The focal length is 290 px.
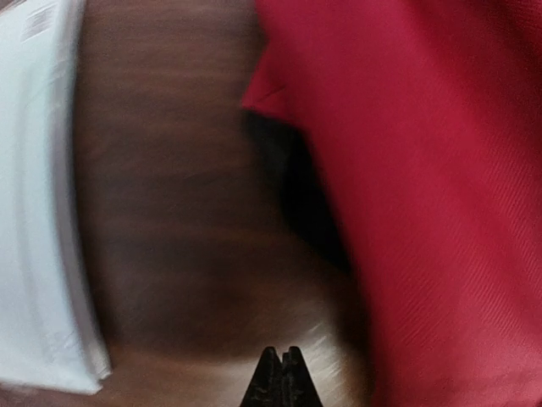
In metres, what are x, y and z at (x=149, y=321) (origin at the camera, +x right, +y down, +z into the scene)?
(-0.060, 0.050, 0.116)

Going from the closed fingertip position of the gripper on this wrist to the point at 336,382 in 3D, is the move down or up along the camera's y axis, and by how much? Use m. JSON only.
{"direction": "down", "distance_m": 0.032}

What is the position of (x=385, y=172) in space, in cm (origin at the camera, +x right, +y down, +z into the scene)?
(3.2, -1.2, 8.0)

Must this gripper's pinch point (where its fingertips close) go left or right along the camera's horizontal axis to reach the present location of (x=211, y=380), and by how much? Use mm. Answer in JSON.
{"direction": "left", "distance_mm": 33}

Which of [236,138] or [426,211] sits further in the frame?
[236,138]

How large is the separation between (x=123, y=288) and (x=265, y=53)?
0.420ft

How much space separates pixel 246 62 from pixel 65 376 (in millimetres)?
177

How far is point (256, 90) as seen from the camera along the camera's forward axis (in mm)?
120

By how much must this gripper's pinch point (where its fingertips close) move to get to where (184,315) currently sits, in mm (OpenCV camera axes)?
(-43, -7, 25)

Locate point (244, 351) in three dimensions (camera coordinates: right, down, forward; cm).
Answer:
(-1.6, 6.4, 12.0)

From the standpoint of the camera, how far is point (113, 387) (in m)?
0.114

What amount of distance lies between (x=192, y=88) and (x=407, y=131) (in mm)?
94

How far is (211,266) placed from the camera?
119 mm

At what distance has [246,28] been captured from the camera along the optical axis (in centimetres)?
12.0

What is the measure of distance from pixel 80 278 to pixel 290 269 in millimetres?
100

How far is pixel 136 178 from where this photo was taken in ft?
0.381

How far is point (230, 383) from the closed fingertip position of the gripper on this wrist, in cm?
4.6

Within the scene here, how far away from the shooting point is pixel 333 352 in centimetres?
12.3

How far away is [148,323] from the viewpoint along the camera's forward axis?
116 millimetres

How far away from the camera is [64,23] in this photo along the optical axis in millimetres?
103

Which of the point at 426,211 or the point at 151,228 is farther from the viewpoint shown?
the point at 151,228

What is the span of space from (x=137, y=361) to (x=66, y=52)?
165mm

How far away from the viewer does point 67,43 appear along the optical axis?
0.348ft
